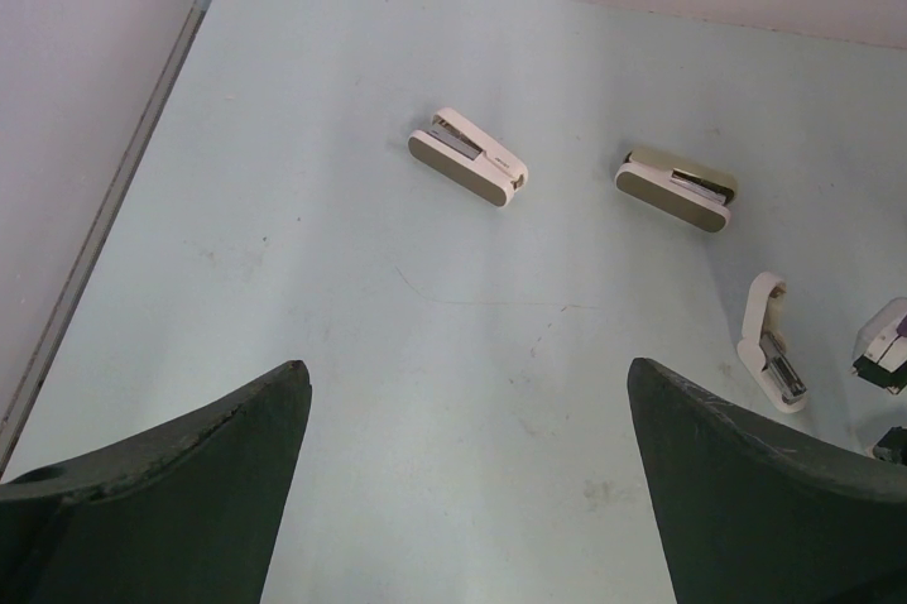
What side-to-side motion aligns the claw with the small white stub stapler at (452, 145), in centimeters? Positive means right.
-1.8

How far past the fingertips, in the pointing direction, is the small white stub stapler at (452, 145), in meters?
0.325

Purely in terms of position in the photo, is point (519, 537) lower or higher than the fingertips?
lower

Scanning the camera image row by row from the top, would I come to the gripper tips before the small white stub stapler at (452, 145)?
no

